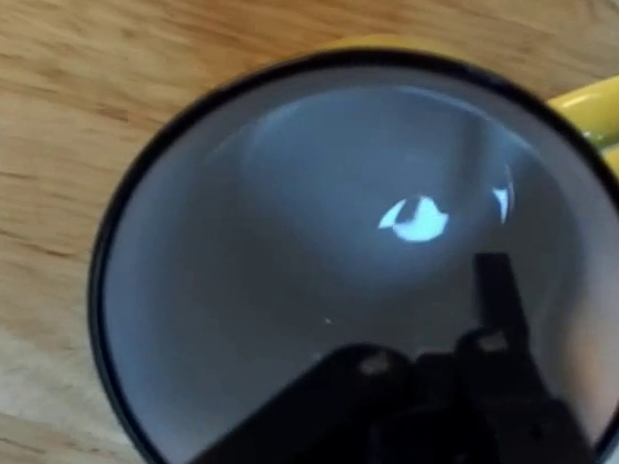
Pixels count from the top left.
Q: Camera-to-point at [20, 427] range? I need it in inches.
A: 10.1 in
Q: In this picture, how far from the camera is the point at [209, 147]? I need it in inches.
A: 5.6 in
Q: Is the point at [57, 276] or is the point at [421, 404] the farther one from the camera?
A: The point at [57, 276]
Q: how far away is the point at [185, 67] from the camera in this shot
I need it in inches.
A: 8.4 in
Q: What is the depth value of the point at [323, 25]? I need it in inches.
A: 8.1 in
